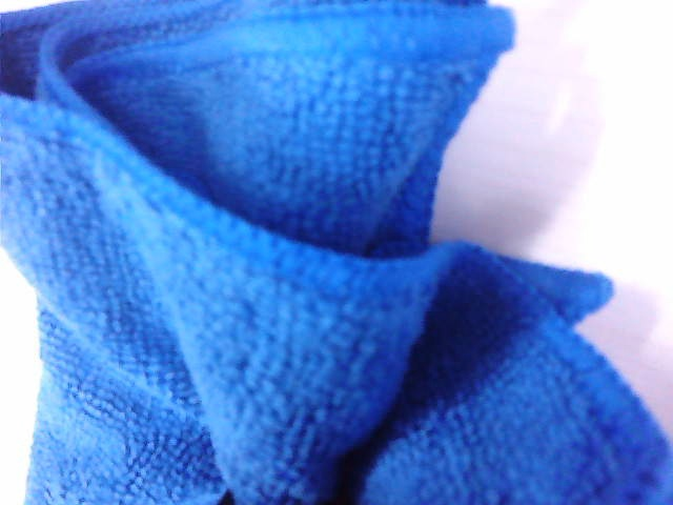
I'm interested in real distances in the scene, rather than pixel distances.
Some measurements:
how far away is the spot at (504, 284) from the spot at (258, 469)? 2 in.
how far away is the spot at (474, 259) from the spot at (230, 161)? 2 in.
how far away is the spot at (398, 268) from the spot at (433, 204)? 1 in.
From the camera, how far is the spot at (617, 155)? 3 in.
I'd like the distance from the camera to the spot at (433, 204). 4 in.
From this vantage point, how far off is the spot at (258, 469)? 3 in.
